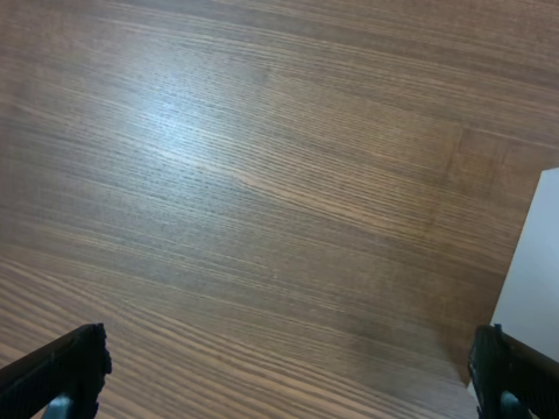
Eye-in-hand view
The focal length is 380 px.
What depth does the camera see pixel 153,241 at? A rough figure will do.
approx. 32 cm
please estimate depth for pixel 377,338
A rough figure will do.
approx. 30 cm
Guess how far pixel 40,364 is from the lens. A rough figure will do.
approx. 7 cm
